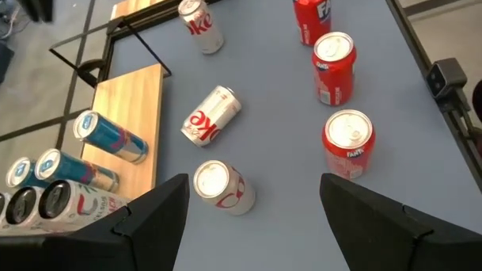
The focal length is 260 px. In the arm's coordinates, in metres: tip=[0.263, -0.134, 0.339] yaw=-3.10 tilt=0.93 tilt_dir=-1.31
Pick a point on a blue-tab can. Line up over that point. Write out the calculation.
Blue-tab can: at (58, 166)
Spot straight below the gripper: (302, 264)
Offset right in the picture ≈ -0.334 m
Offset up in the picture ≈ 0.129 m
Picture right, in the arm's axes = (cos(yaw), sin(yaw)) = (cos(-3.10), sin(-3.10)) = (-0.999, -0.042)
Picture up, in the arm's axes = (-sin(yaw), cos(yaw)) = (0.042, -0.999)
Move = offset right × picture right + offset up × picture up = -0.334 × (-0.999, -0.042) + 0.129 × (0.042, -0.999) = (0.339, -0.115) m
Goal = tip + move = (0.263, -0.134) + (0.339, -0.115) = (0.602, -0.249) m
Length of the move = √(0.339² + (-0.115)²) = 0.358 m
Lined up before moving (within 0.02 m)? 0.358 ≥ 0.02, so no
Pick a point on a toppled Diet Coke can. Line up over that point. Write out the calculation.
Toppled Diet Coke can: at (211, 115)
Spot straight below the gripper: (302, 264)
Offset right in the picture ≈ -0.126 m
Offset up in the picture ≈ 0.249 m
Picture right, in the arm's axes = (cos(yaw), sin(yaw)) = (cos(-3.10), sin(-3.10)) = (-0.999, -0.042)
Picture up, in the arm's axes = (-sin(yaw), cos(yaw)) = (0.042, -0.999)
Move = offset right × picture right + offset up × picture up = -0.126 × (-0.999, -0.042) + 0.249 × (0.042, -0.999) = (0.136, -0.243) m
Goal = tip + move = (0.263, -0.134) + (0.136, -0.243) = (0.399, -0.377) m
Length of the move = √(0.136² + (-0.243)²) = 0.278 m
Lined up before moving (within 0.02 m)? 0.278 ≥ 0.02, so no
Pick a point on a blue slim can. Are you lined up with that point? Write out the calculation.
Blue slim can: at (99, 132)
Spot straight below the gripper: (302, 264)
Offset right in the picture ≈ -0.284 m
Offset up in the picture ≈ 0.186 m
Picture right, in the arm's axes = (cos(yaw), sin(yaw)) = (cos(-3.10), sin(-3.10)) = (-0.999, -0.042)
Picture up, in the arm's axes = (-sin(yaw), cos(yaw)) = (0.042, -0.999)
Move = offset right × picture right + offset up × picture up = -0.284 × (-0.999, -0.042) + 0.186 × (0.042, -0.999) = (0.292, -0.174) m
Goal = tip + move = (0.263, -0.134) + (0.292, -0.174) = (0.555, -0.308) m
Length of the move = √(0.292² + (-0.174)²) = 0.340 m
Lined up (within 0.02 m)? 0.340 ≥ 0.02, so no
